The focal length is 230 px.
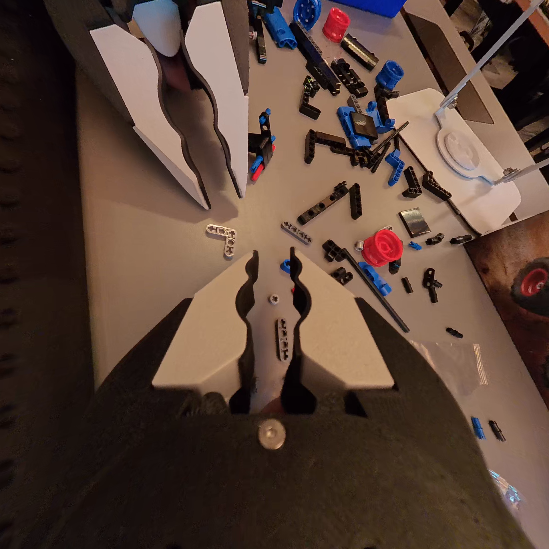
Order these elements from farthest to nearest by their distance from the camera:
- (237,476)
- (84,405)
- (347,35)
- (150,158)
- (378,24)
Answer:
1. (378,24)
2. (347,35)
3. (150,158)
4. (84,405)
5. (237,476)

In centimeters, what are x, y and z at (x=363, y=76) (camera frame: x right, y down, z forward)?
(12.3, -27.3, 31.8)

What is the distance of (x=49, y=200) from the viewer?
13.4 centimetres

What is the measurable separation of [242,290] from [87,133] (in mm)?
181

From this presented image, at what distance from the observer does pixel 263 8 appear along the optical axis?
23.9 centimetres

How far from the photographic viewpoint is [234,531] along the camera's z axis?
0.038 meters

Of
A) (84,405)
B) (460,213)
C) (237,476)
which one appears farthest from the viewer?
(460,213)

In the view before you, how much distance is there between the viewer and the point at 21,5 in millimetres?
162

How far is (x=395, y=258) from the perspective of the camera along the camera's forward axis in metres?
0.207

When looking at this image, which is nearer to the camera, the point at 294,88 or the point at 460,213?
the point at 294,88

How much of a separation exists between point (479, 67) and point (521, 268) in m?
0.249

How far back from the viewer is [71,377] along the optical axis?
4.58 inches

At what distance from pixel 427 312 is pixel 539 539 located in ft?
0.642

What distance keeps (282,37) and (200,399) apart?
37.2cm

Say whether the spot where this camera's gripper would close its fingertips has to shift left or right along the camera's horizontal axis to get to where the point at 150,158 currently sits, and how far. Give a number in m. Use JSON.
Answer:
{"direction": "left", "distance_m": 0.098}

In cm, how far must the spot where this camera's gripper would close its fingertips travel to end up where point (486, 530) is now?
13.2

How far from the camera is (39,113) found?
146 millimetres

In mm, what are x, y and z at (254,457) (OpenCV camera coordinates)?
(-4, 36, 46)

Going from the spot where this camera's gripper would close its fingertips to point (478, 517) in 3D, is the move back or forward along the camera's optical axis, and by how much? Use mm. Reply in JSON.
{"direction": "back", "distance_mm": 113}

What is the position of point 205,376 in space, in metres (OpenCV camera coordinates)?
(-0.019, 0.029, 0.064)

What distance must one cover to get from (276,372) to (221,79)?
0.620 ft

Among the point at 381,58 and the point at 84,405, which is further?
the point at 381,58

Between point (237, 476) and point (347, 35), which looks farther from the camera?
point (347, 35)

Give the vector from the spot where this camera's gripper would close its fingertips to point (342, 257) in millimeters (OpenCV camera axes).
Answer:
(59, 0, 51)

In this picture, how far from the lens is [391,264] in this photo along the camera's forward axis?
0.743 ft

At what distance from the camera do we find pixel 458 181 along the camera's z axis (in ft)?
1.015

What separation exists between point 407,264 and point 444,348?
0.281 feet
